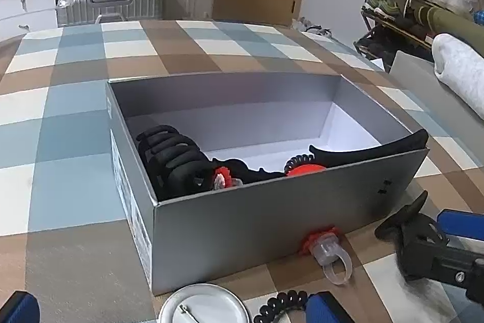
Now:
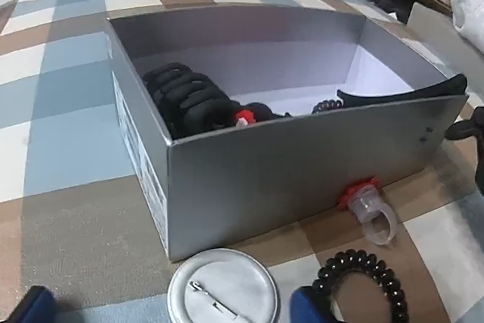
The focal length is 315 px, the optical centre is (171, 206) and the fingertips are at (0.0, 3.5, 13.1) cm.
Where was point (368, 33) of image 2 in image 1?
[342, 93]
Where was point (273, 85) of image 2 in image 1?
[251, 141]
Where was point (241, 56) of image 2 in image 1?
[224, 116]
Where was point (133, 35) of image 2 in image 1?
[128, 99]
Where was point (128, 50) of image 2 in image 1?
[124, 112]
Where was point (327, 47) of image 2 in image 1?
[303, 105]
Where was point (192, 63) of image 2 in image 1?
[179, 124]
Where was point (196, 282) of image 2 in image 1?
[185, 307]
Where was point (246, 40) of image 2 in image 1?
[229, 102]
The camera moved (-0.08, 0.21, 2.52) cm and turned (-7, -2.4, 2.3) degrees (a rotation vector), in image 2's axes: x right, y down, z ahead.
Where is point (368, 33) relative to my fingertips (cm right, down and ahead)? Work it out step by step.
Same point in image 1: (342, 93)
Lens distortion: too large to triangulate
Estimated depth ≈ 16.5 cm
Right of the camera ≈ 13.9 cm
Down from the camera ≈ -12.2 cm
From the fingertips = (right, down, depth) - fingertips = (13.9, -12.2, 16.5) - (0.0, 3.5, 13.1) = (13.9, -15.7, 3.4) cm
If I closed now, would that point be between the fingertips? no
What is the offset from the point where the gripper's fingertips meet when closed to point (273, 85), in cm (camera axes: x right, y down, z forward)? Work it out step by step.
Same point in image 1: (251, 141)
Lens distortion: too large to triangulate
Estimated depth ≈ 18.8 cm
Right of the camera ≈ 6.7 cm
Down from the camera ≈ -8.0 cm
From the fingertips = (right, down, depth) - fingertips = (6.7, -8.0, 18.8) - (0.0, 3.5, 13.1) = (6.7, -11.5, 5.7) cm
If I closed now, would that point be between the fingertips? no
